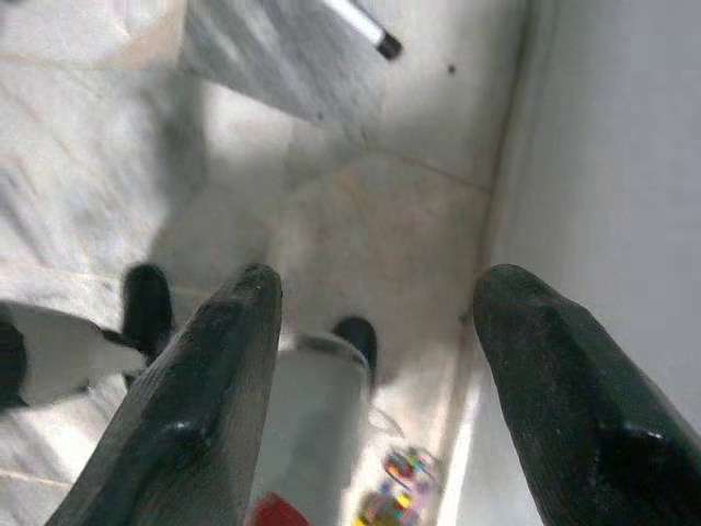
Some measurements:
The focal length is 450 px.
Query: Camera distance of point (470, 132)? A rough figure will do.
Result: 62 cm or so.
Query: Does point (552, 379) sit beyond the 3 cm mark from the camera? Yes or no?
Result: yes
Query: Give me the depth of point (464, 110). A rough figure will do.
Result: 62 cm.
